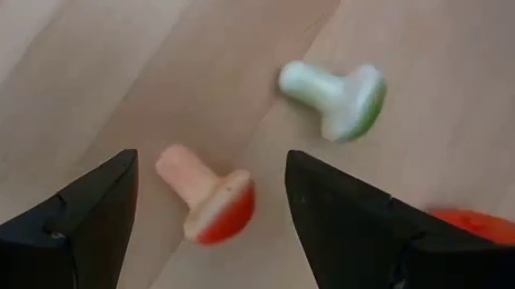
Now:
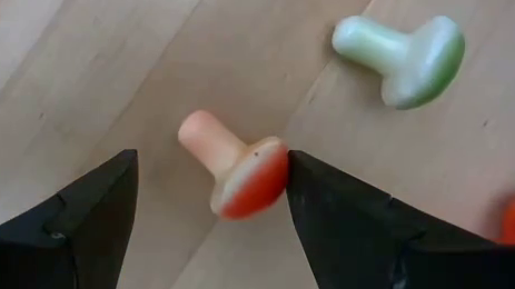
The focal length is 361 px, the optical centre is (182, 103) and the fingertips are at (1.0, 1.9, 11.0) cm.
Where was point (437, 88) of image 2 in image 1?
[366, 128]
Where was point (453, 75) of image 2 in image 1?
[378, 116]
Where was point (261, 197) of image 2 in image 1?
[232, 226]
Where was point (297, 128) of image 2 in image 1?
[252, 159]
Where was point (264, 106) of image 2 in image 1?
[221, 140]
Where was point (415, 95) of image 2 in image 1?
[348, 131]
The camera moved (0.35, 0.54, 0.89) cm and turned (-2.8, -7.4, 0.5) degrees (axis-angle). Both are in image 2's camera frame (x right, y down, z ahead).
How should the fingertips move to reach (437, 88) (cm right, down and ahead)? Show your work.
Same point in image 1: (366, 128)
Lens distortion: small, but the point shifts too little to triangulate reliably
Depth by eye ≈ 9.9 cm
Right of the camera = (x − centre x) × depth / focal length = (437 − 182) × 9.9 / 361 = 7.0 cm
Down from the camera = (y − centre y) × depth / focal length = (88 − 103) × 9.9 / 361 = -0.4 cm
Offset = (right, down, depth) − fingertips = (7.0, -0.4, 9.9) − (1.0, 1.9, 11.0) = (6.0, -2.3, -1.1) cm
If I closed now, would that point be between the fingertips? no
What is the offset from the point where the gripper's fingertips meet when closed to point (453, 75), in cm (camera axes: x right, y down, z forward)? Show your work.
Same point in image 1: (378, 116)
Lens distortion: small, but the point shifts too little to triangulate reliably
Depth by eye ≈ 9.9 cm
Right of the camera = (x − centre x) × depth / focal length = (453 − 182) × 9.9 / 361 = 7.4 cm
Down from the camera = (y − centre y) × depth / focal length = (75 − 103) × 9.9 / 361 = -0.8 cm
Offset = (right, down, depth) − fingertips = (7.4, -0.8, 9.9) − (1.0, 1.9, 11.0) = (6.4, -2.7, -1.1) cm
If I closed now, would that point be between the fingertips? no
